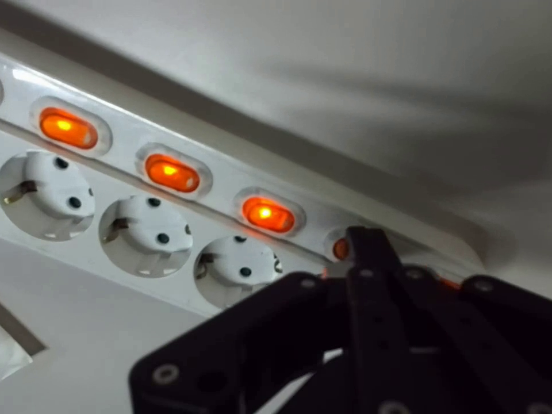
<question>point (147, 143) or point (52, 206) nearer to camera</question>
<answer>point (147, 143)</answer>
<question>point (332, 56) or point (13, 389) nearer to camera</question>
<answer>point (332, 56)</answer>
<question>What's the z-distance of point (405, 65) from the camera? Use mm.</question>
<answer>180 mm</answer>
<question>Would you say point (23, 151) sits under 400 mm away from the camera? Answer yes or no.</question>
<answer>yes</answer>
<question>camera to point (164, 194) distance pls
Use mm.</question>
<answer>179 mm</answer>
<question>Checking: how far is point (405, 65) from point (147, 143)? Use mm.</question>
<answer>113 mm</answer>
